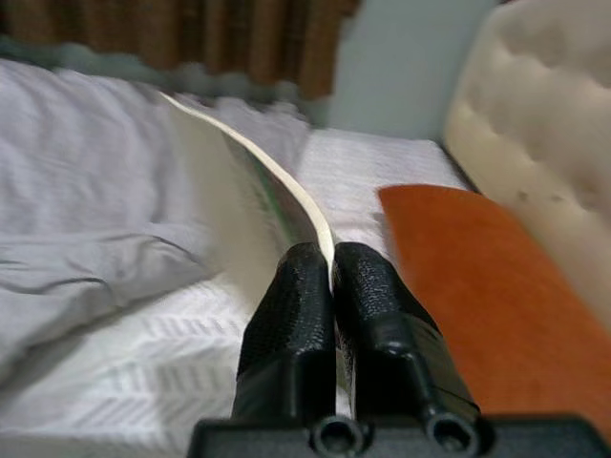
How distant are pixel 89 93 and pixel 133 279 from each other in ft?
2.574

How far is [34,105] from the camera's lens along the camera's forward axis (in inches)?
36.18

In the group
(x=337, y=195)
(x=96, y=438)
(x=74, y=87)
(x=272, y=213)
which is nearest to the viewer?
(x=272, y=213)

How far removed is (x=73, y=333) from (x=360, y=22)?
0.996 m

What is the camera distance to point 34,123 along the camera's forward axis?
85.3cm

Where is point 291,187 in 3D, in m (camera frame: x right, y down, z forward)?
(-0.004, -0.013, 0.123)

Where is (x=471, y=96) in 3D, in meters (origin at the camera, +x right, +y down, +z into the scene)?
(0.427, -0.335, 0.976)

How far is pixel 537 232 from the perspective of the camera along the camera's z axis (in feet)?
2.116

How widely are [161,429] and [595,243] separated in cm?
59.3

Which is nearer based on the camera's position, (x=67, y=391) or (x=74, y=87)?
(x=67, y=391)

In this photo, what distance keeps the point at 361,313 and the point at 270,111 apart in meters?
1.107

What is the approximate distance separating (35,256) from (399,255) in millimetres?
506

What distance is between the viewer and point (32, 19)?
3.310 ft

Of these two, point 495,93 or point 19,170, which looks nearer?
point 19,170

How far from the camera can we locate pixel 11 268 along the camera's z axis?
474 millimetres

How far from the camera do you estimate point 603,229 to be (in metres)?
0.518

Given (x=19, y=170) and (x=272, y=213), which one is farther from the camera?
(x=19, y=170)

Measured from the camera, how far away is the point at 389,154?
1.058 m

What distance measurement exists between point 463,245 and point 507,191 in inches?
11.55

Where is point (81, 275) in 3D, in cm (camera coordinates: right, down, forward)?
(-26.8, 5.7, 46.1)

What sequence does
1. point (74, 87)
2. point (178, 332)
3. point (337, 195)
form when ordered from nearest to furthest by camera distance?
point (178, 332)
point (337, 195)
point (74, 87)

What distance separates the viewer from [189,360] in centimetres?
45.2

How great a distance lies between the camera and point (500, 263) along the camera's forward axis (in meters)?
0.504
